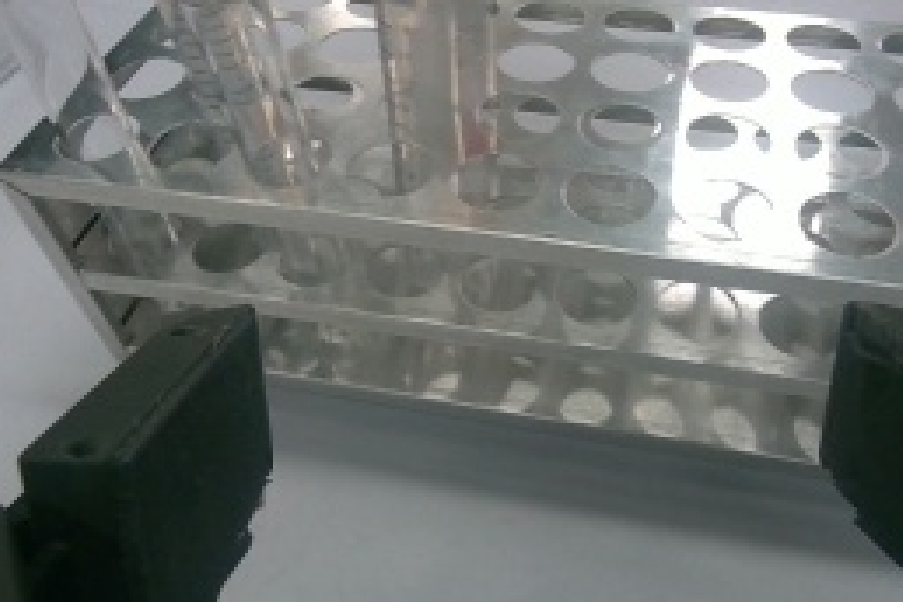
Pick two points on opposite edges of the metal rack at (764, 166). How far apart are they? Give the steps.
Actual size: about 11.3 cm
Edge pixels: (597, 423), (637, 5)
Size in pixels = sqrt((637 - 597)^2 + (423 - 5)^2) = 420 px
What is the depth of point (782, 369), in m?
0.170
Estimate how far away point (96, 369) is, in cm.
22.4
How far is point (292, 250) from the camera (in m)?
0.182
